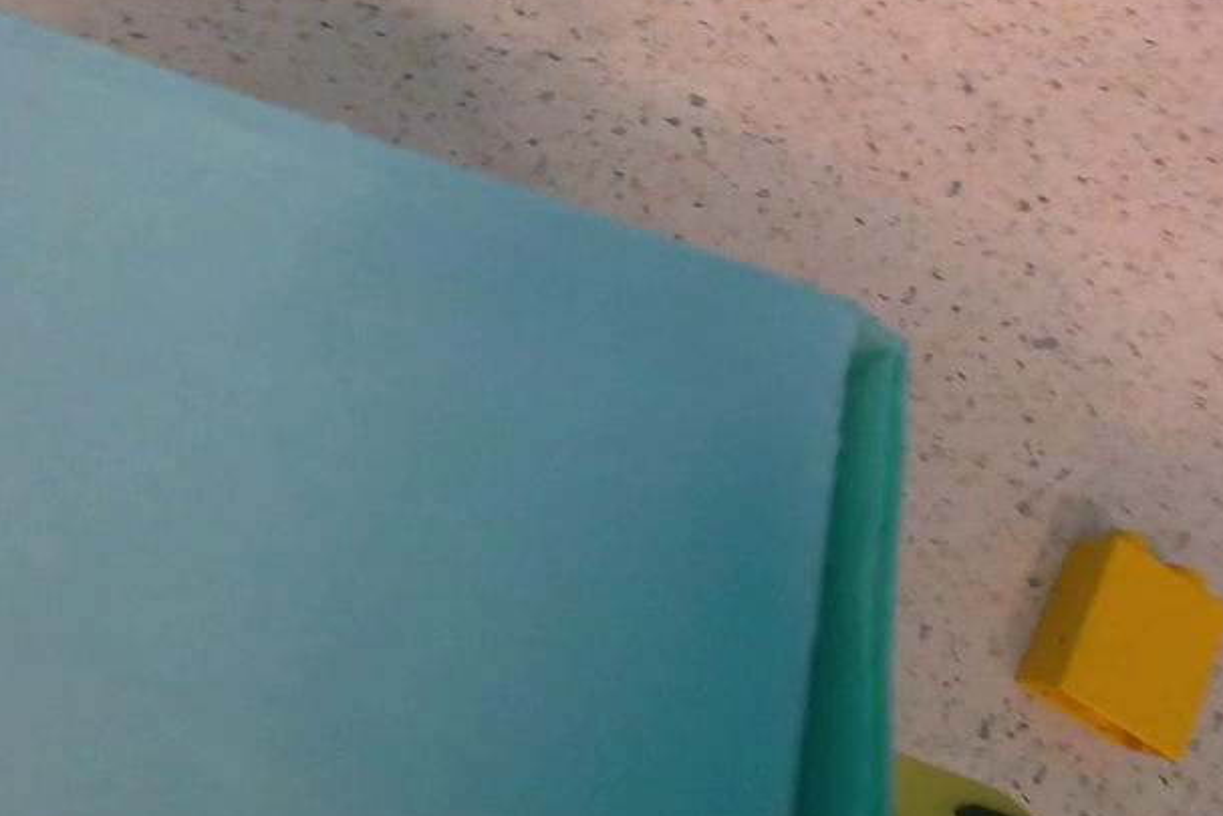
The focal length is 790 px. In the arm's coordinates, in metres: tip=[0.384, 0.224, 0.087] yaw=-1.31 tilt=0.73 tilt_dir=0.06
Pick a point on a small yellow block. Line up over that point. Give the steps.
Small yellow block: at (1125, 645)
Spot straight below the gripper: (560, 687)
Error right in the image ≈ 0.123 m
Error up in the image ≈ 0.007 m
Image right, in the arm's axes = (cos(yaw), sin(yaw)) = (cos(-1.31), sin(-1.31)) = (0.258, -0.966)
Image up, in the arm's axes = (-sin(yaw), cos(yaw)) = (0.966, 0.258)
Move = error right * image right + error up * image up = 0.123 * (0.258, -0.966) + 0.007 * (0.966, 0.258) = (0.038, -0.117) m
Target = tip + move = (0.384, 0.224) + (0.038, -0.117) = (0.422, 0.107) m
Length of the move = sqrt(0.038^2 + (-0.117)^2) = 0.123 m
Lined up before moving (within 0.02 m)? 0.123 >= 0.02, so no
